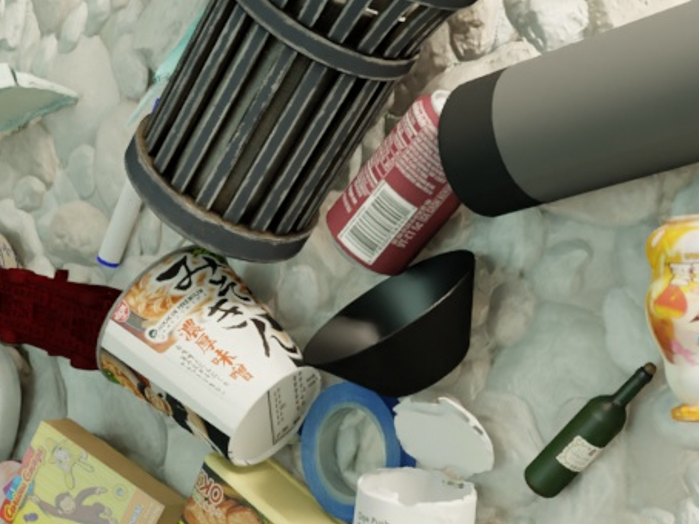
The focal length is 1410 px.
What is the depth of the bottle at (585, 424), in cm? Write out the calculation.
Edges: (654, 364), (533, 492)
Real span ≈ 10.2 cm
Apparent span = √((654 − 533)² + (492 − 364)²) = 176 px
Distance from the camera = focal length × real span ÷ apparent span = 1410 × 10.2 ÷ 176 = 81.7 cm
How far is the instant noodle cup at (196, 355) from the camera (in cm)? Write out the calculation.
Edges: (122, 293), (303, 418)
Real span ≈ 15.4 cm
Apparent span = √((303 − 122)² + (418 − 293)²) = 220 px
Distance from the camera = focal length × real span ÷ apparent span = 1410 × 15.4 ÷ 220 = 98.7 cm
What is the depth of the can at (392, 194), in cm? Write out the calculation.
Edges: (448, 92), (334, 239)
Real span ≈ 11.7 cm
Apparent span = √((448 − 334)² + (239 − 92)²) = 186 px
Distance from the camera = focal length × real span ÷ apparent span = 1410 × 11.7 ÷ 186 = 88.7 cm
